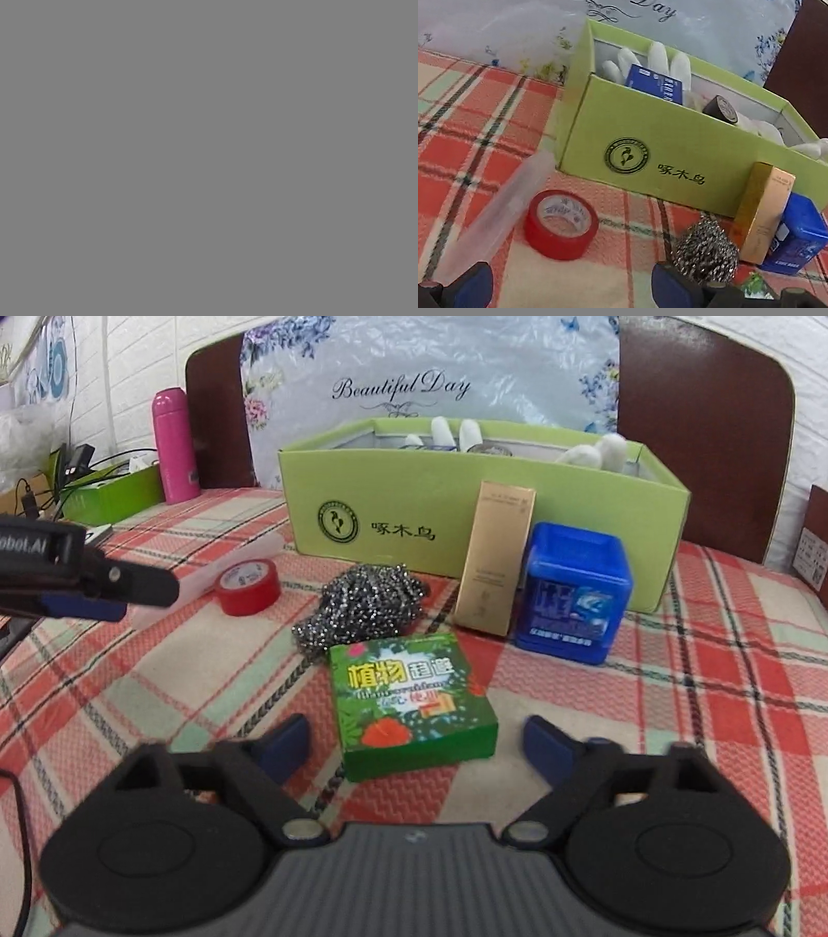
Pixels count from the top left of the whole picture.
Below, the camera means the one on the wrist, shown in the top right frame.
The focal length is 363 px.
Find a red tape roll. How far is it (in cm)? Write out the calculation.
Pixel: (561, 224)
Edge pixels: (528, 211), (593, 239)
Apparent size = √((593 - 528)² + (239 - 211)²) = 71 px
Real size ≈ 4.5 cm
Depth = focal length · real size / apparent size = 363 · 4.5 / 71 = 23.0 cm
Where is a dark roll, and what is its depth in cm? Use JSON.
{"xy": [721, 108], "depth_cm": 31.4}
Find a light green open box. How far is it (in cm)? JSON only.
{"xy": [680, 147], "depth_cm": 27.2}
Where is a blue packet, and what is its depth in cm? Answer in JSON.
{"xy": [654, 83], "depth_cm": 33.3}
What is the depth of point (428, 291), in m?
0.093
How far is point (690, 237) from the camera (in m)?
0.234
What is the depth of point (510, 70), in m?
0.443
